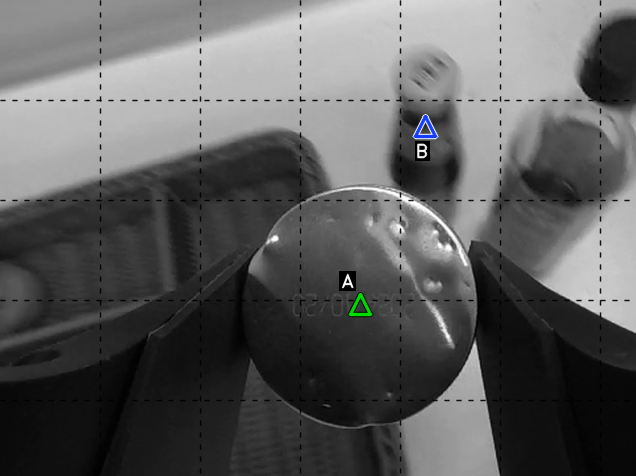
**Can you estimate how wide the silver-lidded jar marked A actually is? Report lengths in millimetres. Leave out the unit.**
54

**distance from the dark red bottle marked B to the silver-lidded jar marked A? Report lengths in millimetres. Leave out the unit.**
172

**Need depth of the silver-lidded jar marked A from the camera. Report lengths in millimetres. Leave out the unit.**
119

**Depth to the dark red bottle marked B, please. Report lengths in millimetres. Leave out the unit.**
278

